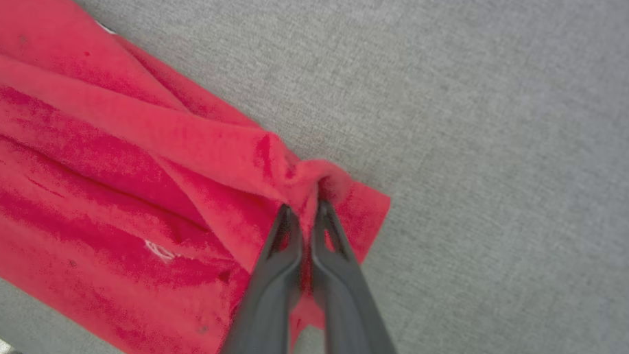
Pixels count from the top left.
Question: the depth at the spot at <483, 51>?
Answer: approximately 16.6 cm

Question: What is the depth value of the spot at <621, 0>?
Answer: approximately 17.1 cm

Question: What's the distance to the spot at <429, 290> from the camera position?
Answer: approximately 16.0 cm

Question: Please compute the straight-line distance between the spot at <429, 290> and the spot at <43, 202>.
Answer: approximately 19.3 cm

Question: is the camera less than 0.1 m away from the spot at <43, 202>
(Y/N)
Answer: N

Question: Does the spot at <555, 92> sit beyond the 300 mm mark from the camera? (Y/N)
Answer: N

